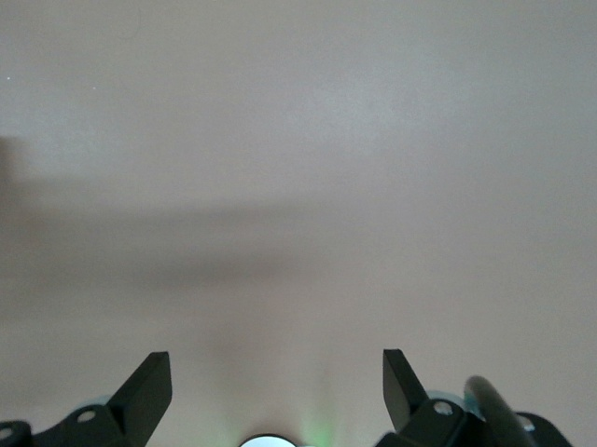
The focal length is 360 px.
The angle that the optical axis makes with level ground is 78 degrees.
